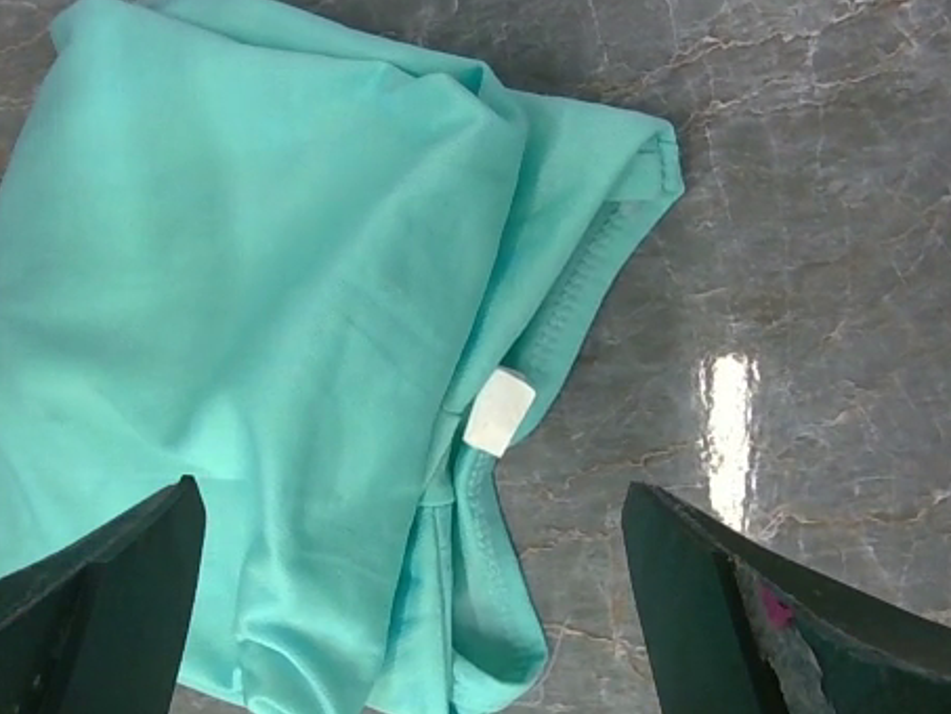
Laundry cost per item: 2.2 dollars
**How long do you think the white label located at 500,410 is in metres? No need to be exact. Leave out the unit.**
0.03

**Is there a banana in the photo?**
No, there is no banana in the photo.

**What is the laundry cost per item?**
The laundry cost per item is 2.2 dollars.

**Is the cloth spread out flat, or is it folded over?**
The cloth is folded over, with some creases.

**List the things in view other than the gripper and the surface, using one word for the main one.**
Cloth

